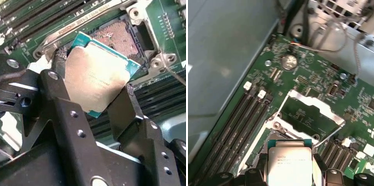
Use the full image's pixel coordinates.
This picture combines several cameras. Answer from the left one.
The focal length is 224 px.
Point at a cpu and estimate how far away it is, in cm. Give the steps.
Position in the image: (96, 75)
Opposite edges: (65, 61), (119, 92)
Size in pixels = sqrt((119 - 65)^2 + (92 - 61)^2) = 62 px
Real size ≈ 4.3 cm
Depth = focal length * real size / size in pixels = 224 * 4.3 / 62 = 15.5 cm
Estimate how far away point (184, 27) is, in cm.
16.8
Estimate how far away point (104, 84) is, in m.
0.150
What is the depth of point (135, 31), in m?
0.169
